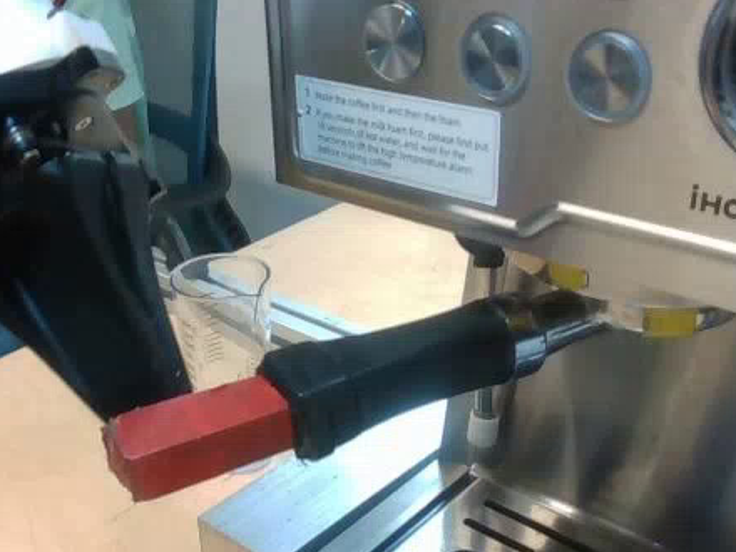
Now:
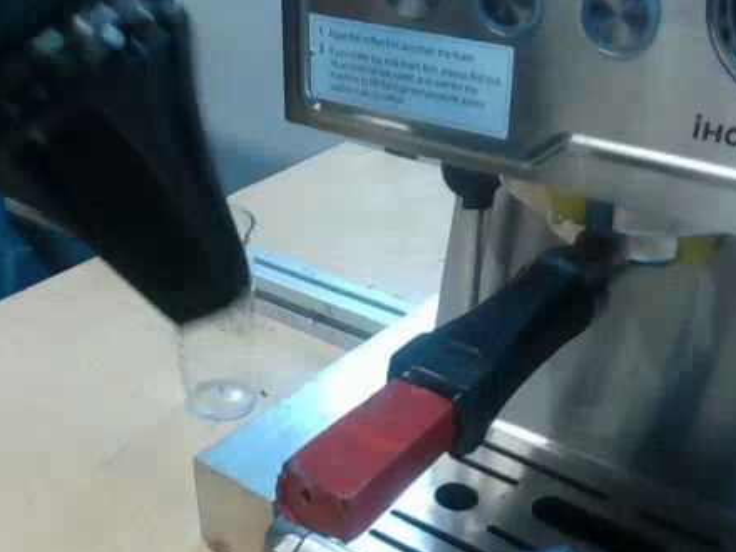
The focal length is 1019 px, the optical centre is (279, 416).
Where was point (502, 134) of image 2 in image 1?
[492, 201]
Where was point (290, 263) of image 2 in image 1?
[312, 310]
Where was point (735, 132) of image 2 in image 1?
[734, 204]
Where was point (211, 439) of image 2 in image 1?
[220, 496]
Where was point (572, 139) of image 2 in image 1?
[559, 208]
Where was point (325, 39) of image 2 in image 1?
[312, 100]
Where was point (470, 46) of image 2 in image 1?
[457, 110]
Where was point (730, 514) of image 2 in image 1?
out of view
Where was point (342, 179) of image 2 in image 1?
[374, 225]
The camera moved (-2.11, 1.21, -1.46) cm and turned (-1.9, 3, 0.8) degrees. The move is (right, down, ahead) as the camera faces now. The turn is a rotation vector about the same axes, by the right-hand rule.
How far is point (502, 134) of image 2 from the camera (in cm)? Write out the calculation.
Same point in image 1: (492, 201)
Lens distortion: small
Without the rotation = (492, 201) rotated by (1.9, -3, -0.8) degrees = (435, 165)
Disparity in x = 435 - 502 = -67 px
Pixels from centre = 435 - 279 = 156 px
Depth = (focal length * move right - pixels from centre * move ahead) / disparity = (1019 * (-2.11) - 156 * (-1.46)) / (-67) = (-2150.09 - (-227.76)) / (-67) = -1922.33 / (-67) = 28.7 cm
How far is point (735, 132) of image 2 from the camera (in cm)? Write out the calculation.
Same point in image 1: (734, 204)
Lens distortion: small
Without the rotation = (734, 204) rotated by (1.9, -3, -0.8) degrees = (671, 168)
Disparity in x = 671 - 735 = -64 px
Pixels from centre = 671 - 279 = 392 px
Depth = (focal length * move right - pixels from centre * move ahead) / disparity = (1019 * (-2.11) - 392 * (-1.46)) / (-64) = (-2150.09 - (-572.32)) / (-64) = -1577.77 / (-64) = 24.7 cm
